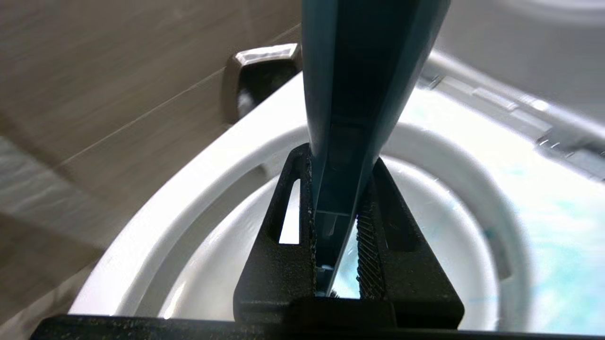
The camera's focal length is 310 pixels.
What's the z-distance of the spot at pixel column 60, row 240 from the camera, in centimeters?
65.5 cm
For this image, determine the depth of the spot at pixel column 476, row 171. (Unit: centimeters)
29.3 cm
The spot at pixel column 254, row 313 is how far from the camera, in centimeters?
7.1 cm
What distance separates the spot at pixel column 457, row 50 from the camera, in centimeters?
29.4 cm
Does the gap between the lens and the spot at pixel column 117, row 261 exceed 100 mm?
yes
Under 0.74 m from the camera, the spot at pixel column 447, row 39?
yes
